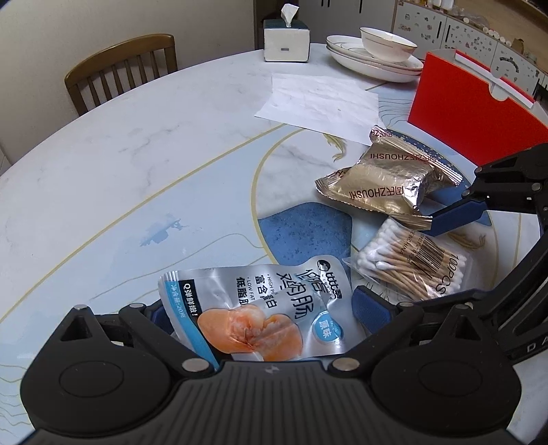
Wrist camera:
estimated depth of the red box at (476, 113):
0.21 m
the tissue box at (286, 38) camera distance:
0.38 m
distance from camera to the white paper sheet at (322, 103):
0.30 m
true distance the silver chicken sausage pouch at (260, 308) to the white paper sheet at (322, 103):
0.28 m
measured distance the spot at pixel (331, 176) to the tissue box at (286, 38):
0.36 m
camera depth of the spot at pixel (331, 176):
0.20 m
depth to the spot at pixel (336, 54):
0.37 m
